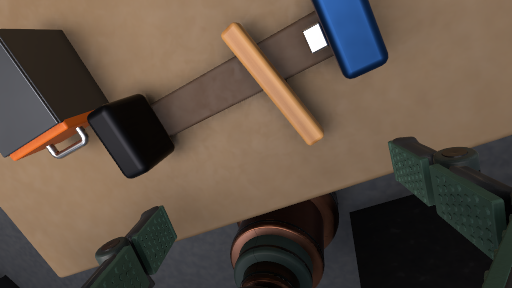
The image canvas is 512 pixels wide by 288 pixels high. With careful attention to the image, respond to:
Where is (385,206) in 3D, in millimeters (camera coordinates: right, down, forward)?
(641, 309, 1368)

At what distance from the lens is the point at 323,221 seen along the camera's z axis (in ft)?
4.223

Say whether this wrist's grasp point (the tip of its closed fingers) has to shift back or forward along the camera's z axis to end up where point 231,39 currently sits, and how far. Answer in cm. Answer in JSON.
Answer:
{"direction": "forward", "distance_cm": 29.0}

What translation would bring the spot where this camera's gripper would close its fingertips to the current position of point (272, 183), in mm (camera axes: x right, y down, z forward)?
(25, 57, 438)

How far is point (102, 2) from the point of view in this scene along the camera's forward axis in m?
0.541

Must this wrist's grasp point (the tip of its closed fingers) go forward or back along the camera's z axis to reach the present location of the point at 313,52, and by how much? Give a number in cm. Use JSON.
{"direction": "forward", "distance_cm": 26.0}

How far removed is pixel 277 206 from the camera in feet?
2.049

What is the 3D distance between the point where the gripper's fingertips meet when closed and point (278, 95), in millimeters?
328

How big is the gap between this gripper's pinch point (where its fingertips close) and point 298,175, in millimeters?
426

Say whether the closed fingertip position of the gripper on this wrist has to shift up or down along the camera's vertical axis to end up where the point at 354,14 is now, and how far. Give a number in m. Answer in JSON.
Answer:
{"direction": "up", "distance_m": 0.186}

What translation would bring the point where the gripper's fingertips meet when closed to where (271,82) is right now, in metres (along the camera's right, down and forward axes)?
(0.015, -0.134, 0.301)

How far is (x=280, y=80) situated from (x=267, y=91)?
0.095 feet

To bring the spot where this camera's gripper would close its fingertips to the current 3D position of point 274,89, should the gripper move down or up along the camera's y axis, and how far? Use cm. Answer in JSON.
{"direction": "up", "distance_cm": 12.2}

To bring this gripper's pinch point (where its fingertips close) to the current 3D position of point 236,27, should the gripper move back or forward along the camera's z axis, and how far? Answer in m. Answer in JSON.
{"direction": "forward", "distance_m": 0.283}

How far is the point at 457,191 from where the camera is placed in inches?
3.93

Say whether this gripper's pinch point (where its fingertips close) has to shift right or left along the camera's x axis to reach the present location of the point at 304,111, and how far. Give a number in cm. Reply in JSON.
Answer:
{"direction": "right", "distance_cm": 7.2}

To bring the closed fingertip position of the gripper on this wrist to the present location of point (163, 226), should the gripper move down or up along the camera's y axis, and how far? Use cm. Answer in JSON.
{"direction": "down", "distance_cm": 2.0}

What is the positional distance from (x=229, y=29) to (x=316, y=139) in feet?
0.777

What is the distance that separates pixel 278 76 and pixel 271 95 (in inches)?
1.33

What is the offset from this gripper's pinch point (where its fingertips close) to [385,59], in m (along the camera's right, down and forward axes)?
(0.151, -0.135, 0.180)
